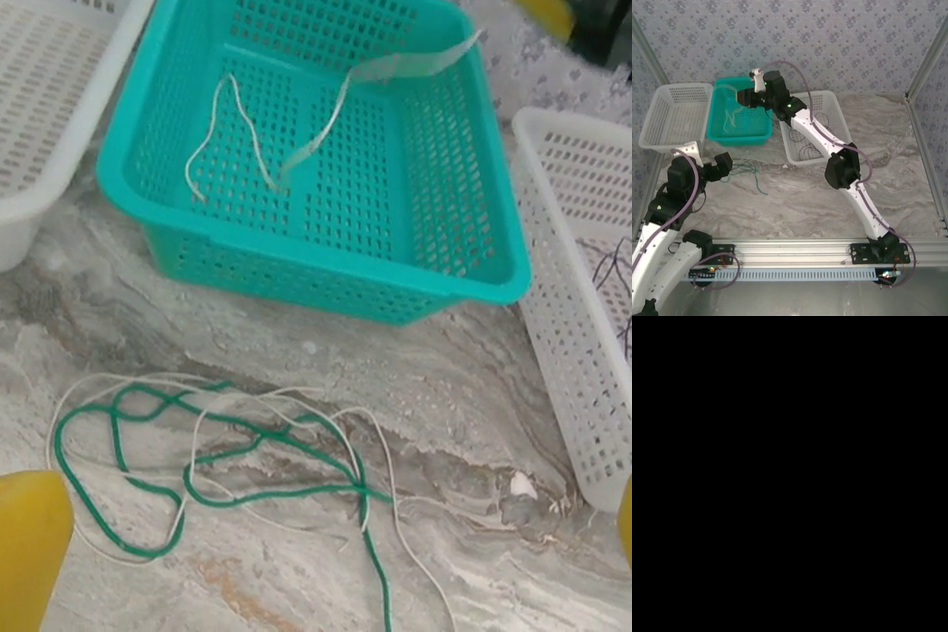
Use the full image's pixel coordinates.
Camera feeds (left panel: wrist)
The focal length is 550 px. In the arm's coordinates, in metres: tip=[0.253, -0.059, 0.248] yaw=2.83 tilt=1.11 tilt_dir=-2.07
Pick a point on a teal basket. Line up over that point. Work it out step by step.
Teal basket: pixel (471, 287)
Where the gripper would land: (180, 626)
Gap right in the picture: about 0.129 m
Gap up in the picture: about 0.169 m
Picture right, in the arm's axes = (cos(yaw), sin(yaw)) = (cos(2.83), sin(2.83)) = (-0.952, 0.307)
Picture up, in the arm's axes = (-sin(yaw), cos(yaw)) = (-0.307, -0.952)
Move = gap right * picture right + gap up * picture up = 0.129 * (-0.952, 0.307) + 0.169 * (-0.307, -0.952) = (-0.175, -0.121) m
Target = tip + move = (0.253, -0.059) + (-0.175, -0.121) = (0.078, -0.180) m
Distance to move = sqrt((-0.175)^2 + (-0.121)^2) = 0.213 m
Already lined up (within 0.02 m)? 0.213 >= 0.02, so no
